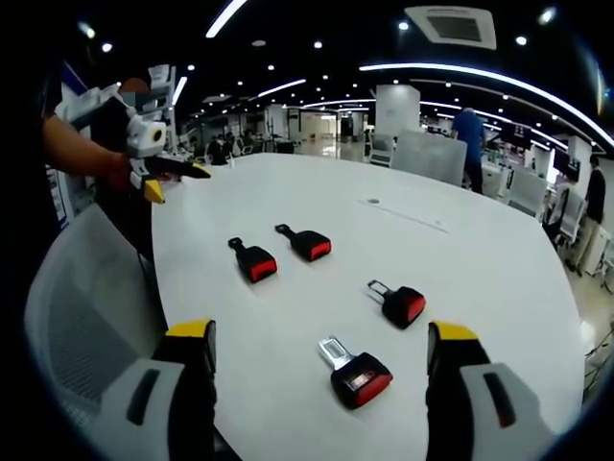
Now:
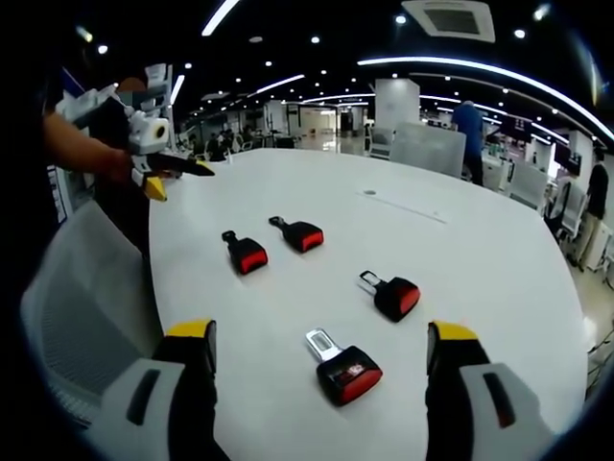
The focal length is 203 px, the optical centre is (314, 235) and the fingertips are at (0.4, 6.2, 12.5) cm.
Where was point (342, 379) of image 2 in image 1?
[357, 383]
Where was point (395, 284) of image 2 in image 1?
[402, 293]
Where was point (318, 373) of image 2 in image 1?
[332, 379]
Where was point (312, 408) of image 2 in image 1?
[325, 412]
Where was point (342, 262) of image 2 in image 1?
[350, 271]
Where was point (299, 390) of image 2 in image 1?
[312, 395]
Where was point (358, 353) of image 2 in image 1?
[370, 360]
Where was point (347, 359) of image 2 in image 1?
[360, 365]
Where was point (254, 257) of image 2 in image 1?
[264, 266]
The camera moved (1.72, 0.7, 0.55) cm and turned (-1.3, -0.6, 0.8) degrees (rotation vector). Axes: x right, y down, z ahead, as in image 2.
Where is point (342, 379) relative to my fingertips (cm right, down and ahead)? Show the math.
Same point in image 1: (357, 383)
Lens distortion: too large to triangulate
Depth: about 14.0 cm
Right of the camera: about 2.4 cm
Down from the camera: about 12.2 cm
From the fingertips = (right, down, depth) - fingertips = (2.4, 12.2, 14.0) - (0.4, 6.2, 12.5) = (2.0, 6.0, 1.5) cm
Between the fingers? no
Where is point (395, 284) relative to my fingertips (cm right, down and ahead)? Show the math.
Same point in image 1: (402, 293)
Lens distortion: too large to triangulate
Depth: about 23.4 cm
Right of the camera: about 10.1 cm
Down from the camera: about 6.1 cm
From the fingertips = (right, down, depth) - fingertips = (10.1, 6.1, 23.4) - (0.4, 6.2, 12.5) = (9.7, -0.1, 10.9) cm
Between the fingers? no
